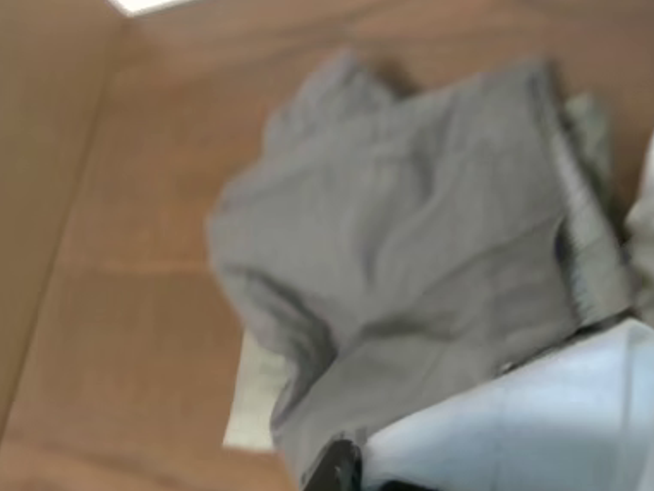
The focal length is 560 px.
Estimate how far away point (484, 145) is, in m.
0.370
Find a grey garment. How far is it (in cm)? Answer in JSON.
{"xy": [392, 242], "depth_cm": 39.8}
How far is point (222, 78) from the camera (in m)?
0.617
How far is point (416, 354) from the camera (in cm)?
32.1
